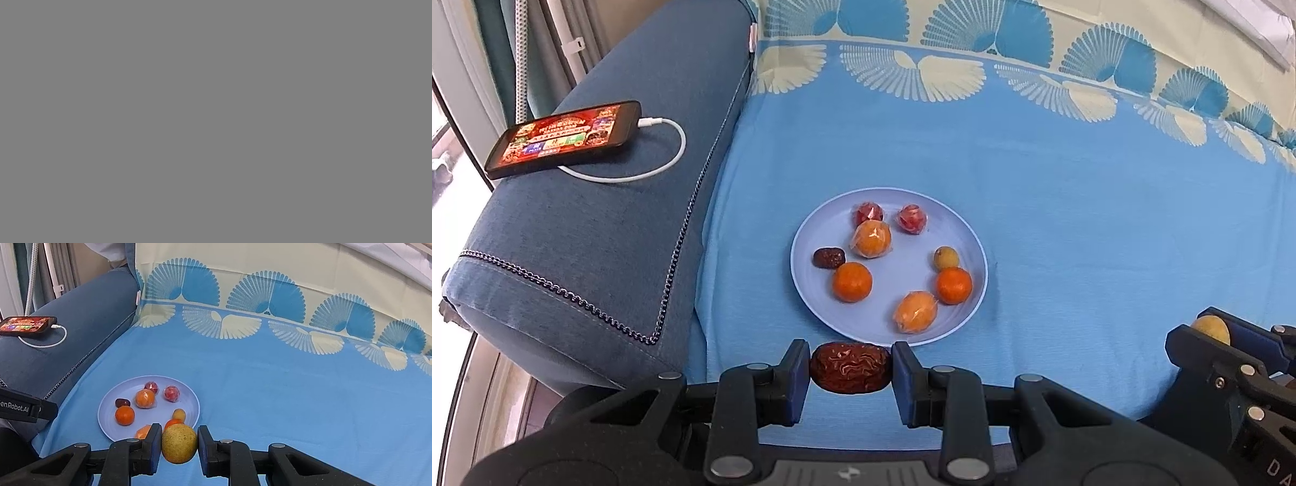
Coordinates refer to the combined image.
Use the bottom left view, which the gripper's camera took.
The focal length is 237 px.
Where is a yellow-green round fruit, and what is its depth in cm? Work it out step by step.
Location: (179, 444)
Edges: (179, 423), (179, 464)
Size in the image = 464 - 423 = 41 px
True size ≈ 2.3 cm
Depth = focal length × true size / size in the image = 237 × 2.3 / 41 = 13.3 cm
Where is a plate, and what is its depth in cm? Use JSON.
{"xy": [109, 406], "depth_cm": 47.5}
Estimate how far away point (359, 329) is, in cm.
66.5
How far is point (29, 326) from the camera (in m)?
0.443
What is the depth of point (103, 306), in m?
0.644
